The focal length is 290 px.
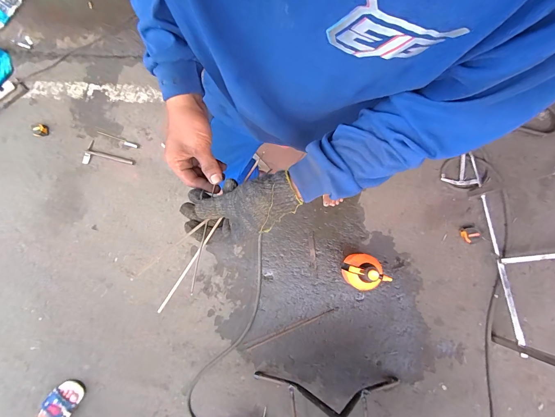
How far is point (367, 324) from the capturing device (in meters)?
1.21

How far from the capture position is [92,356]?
1.23 meters

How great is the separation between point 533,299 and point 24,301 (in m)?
2.12

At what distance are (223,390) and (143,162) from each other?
106.0cm

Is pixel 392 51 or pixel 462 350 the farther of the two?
pixel 462 350

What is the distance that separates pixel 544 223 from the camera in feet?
3.82

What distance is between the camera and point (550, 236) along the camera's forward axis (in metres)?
1.13

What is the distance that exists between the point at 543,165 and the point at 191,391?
171.9cm

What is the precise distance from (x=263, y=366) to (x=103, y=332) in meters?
0.69

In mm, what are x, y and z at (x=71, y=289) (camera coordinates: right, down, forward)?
(-900, 351, 1281)

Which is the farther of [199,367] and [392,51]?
[199,367]

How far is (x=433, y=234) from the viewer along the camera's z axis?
1.25 m

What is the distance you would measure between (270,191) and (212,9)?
0.652 feet

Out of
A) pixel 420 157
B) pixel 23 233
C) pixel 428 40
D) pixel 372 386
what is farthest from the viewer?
pixel 23 233

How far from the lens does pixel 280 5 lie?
213 mm

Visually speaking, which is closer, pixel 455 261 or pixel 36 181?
pixel 455 261

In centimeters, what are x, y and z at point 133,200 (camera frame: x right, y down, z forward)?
(-66.7, -3.7, 136.4)

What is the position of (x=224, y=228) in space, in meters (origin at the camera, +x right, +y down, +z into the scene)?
(-0.069, 0.027, 0.384)

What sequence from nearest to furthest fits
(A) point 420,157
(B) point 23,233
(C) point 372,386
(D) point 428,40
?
1. (D) point 428,40
2. (A) point 420,157
3. (C) point 372,386
4. (B) point 23,233

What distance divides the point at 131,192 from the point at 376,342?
4.131 ft

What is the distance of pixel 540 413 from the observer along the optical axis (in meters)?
1.08

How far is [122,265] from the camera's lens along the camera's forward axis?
1.30 metres

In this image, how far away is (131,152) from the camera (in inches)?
54.64
